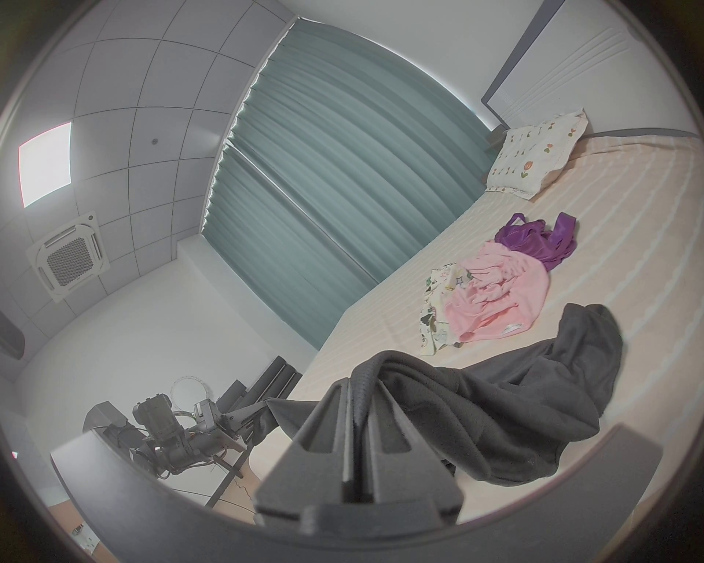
1. Where along the depth axis is the spot at pixel <336, 267>, counting from the camera in centimeters? Tell me briefly.
209 cm or so.
2. Where along the depth axis is the spot at pixel <288, 292>, counting from the camera in centimeters? Tell me briefly.
256 cm or so.
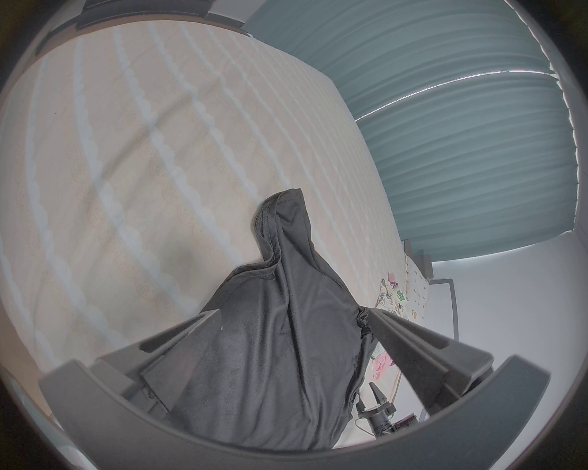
3. Where along the depth axis is the spot at pixel <286, 240>, counting from the camera in centimeters? Tell me briefly.
24 cm or so.
4. Where along the depth axis is the spot at pixel <331, 120>, counting from the camera in centimeters? Tell me briefly.
53 cm or so.
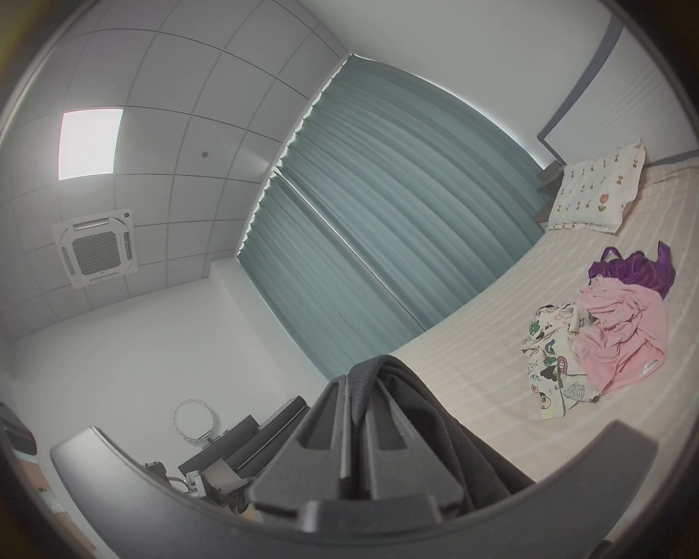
5. Where along the depth axis is the spot at pixel <237, 191>, counting from the camera in centimeters? Tell me briefly.
206 cm or so.
6. Where along the depth axis is the spot at pixel <202, 192>, counting from the camera in centimeters? Tell me briefly.
168 cm or so.
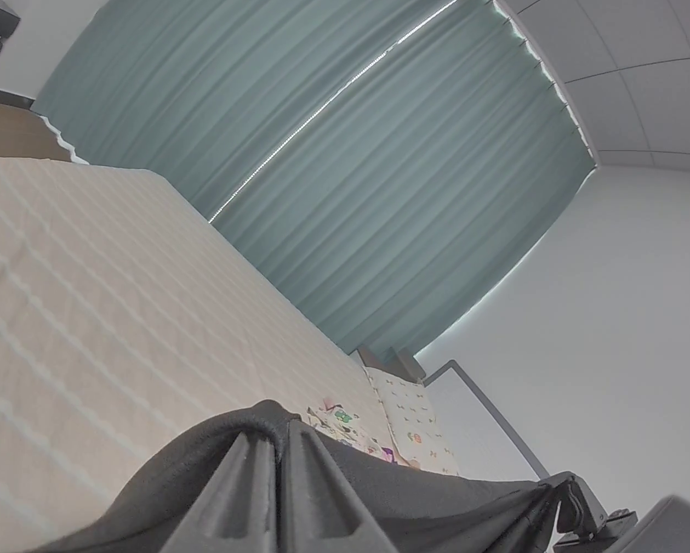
7. Where along the depth axis is the spot at pixel <335, 191>, counting from the camera in centimeters? Tell me briefly.
170 cm or so.
8. Where along the depth axis is the spot at pixel <371, 155>, counting from the camera in centimeters? Tell me briefly.
168 cm or so.
